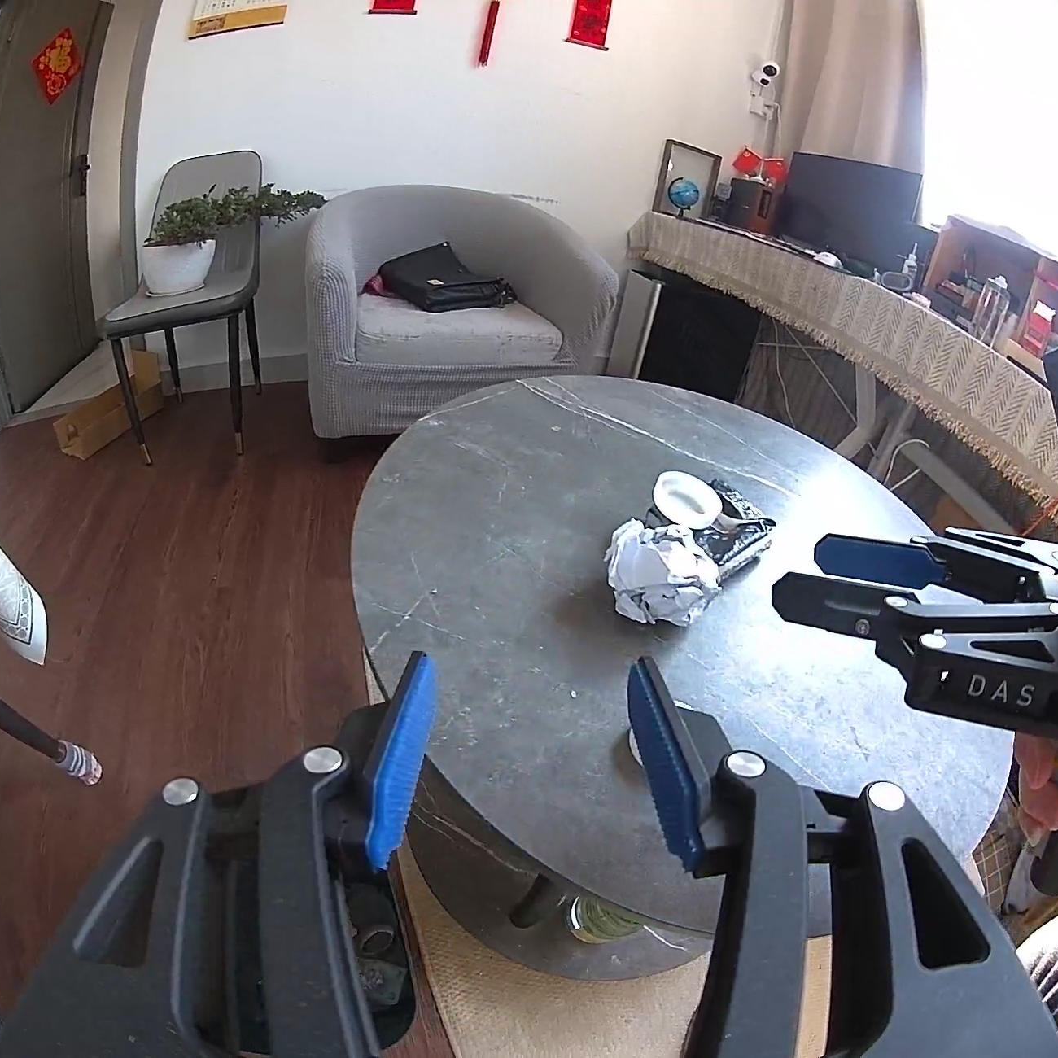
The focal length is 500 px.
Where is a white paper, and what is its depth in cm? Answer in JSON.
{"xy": [658, 574], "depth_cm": 21.5}
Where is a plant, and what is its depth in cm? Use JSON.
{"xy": [193, 218], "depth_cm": 78.1}
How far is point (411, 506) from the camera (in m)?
0.275
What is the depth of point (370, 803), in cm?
7.0
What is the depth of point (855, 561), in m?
0.178
